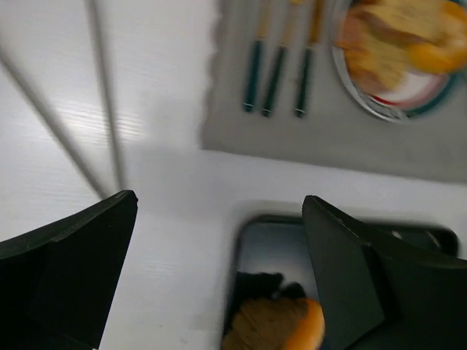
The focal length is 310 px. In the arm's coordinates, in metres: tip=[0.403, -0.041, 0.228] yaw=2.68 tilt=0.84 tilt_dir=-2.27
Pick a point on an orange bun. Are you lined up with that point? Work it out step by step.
Orange bun: pixel (307, 336)
Going straight down, the gripper lands at: (178, 166)
Gap right in the picture ~ 0.148 m
Gap up in the picture ~ -0.201 m
Picture right, in the arm's axes = (cos(yaw), sin(yaw)) = (cos(2.68), sin(2.68)) = (-0.895, 0.445)
Picture up, in the arm's axes = (-sin(yaw), cos(yaw)) = (-0.445, -0.895)
Move = gap right * picture right + gap up * picture up = 0.148 * (-0.895, 0.445) + (-0.201) * (-0.445, -0.895) = (-0.043, 0.246) m
Goal = tip + move = (0.403, -0.041) + (-0.043, 0.246) = (0.360, 0.205) m
Length of the move = sqrt((-0.043)**2 + 0.246**2) = 0.250 m
Lined up (within 0.02 m)? 0.250 >= 0.02, so no
